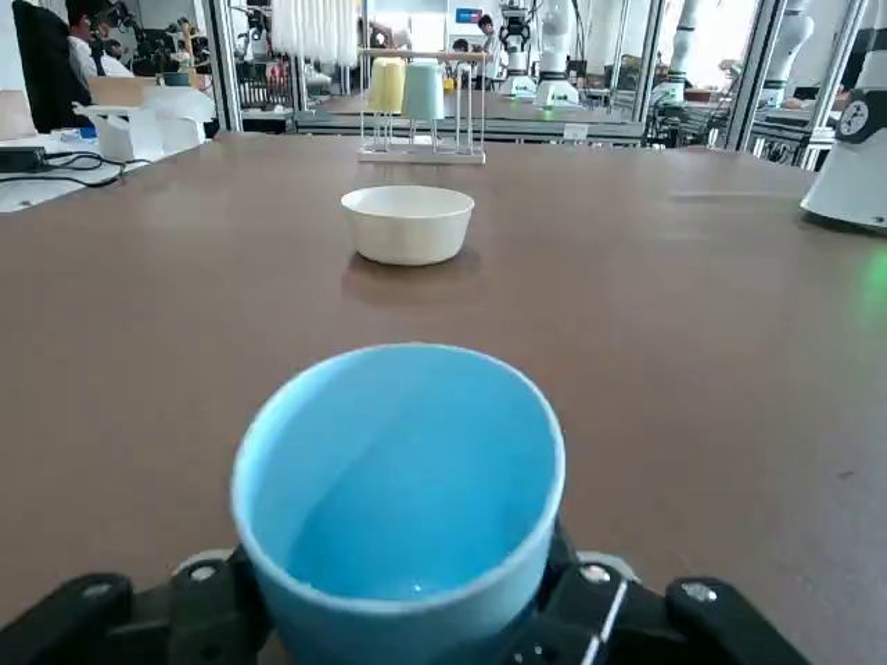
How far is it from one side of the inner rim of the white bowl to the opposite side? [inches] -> approx. 4 inches
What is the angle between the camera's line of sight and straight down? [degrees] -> approx. 64°
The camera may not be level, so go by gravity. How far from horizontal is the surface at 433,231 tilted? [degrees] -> approx. 80°
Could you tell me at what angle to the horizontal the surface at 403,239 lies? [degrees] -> approx. 81°
